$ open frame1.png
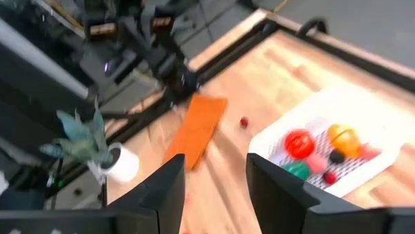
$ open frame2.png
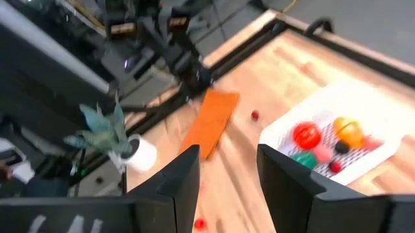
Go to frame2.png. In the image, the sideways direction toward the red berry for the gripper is right.
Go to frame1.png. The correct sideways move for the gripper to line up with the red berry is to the right.
